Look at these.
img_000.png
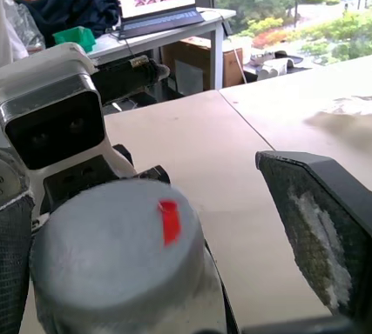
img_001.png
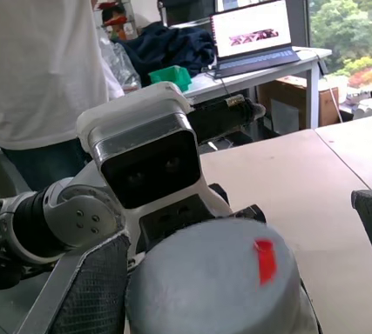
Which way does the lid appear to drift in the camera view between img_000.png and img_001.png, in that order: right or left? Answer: right
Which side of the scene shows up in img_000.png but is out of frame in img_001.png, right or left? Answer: right
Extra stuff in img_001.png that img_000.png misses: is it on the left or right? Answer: left
